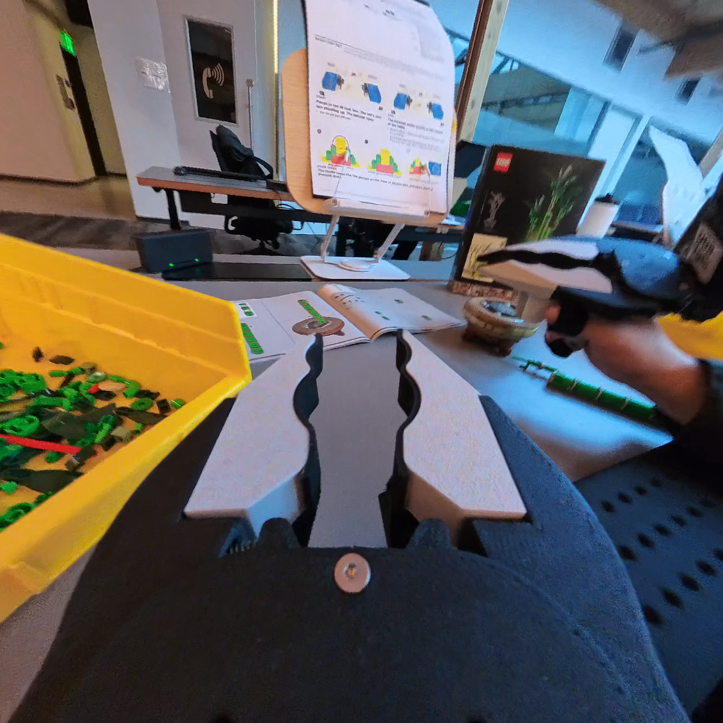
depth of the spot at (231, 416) approx. 87 millimetres
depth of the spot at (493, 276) approx. 272 millimetres
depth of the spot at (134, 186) approx. 3563 millimetres
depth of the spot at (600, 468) approx. 269 millimetres
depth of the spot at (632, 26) approx. 4220 millimetres
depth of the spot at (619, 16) approx. 4071 millimetres
